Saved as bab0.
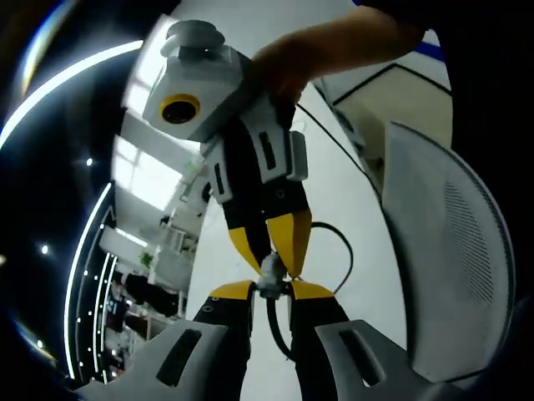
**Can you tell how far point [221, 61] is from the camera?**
78 millimetres.

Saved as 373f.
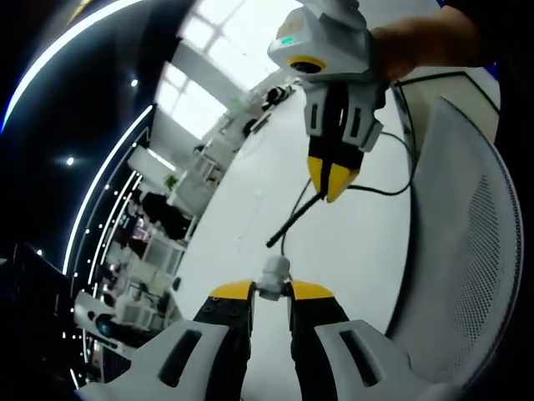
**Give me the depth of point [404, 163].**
354 millimetres.

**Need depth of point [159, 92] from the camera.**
2717 millimetres.

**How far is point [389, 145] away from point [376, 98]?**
422 millimetres.

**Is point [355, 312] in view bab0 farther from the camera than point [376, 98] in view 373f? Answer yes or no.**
Yes.

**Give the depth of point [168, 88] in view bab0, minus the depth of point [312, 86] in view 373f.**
-75 millimetres.

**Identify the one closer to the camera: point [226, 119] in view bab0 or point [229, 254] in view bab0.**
Point [226, 119] in view bab0.

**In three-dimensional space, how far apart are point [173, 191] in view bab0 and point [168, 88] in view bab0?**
3697 millimetres.

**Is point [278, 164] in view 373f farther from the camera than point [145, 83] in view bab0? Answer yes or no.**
No.

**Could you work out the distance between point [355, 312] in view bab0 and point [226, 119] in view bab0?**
415 millimetres.

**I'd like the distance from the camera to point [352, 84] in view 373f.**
113 millimetres.

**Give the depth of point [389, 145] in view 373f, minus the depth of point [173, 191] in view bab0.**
-2808 millimetres.

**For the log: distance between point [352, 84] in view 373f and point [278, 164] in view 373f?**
692 millimetres.

